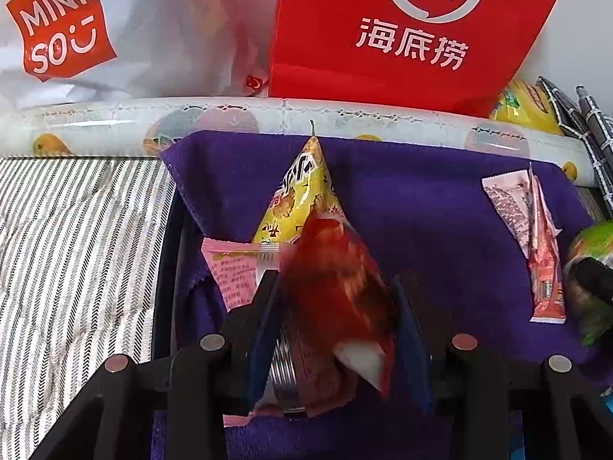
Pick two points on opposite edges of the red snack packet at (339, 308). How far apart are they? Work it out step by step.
Actual size ≈ 3.4 cm
Opposite edges: (298, 330), (386, 285)
Size in the image = sqrt((386 - 298)^2 + (330 - 285)^2) = 99 px
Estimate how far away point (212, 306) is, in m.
0.153
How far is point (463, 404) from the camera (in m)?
0.056
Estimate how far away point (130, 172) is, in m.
0.210
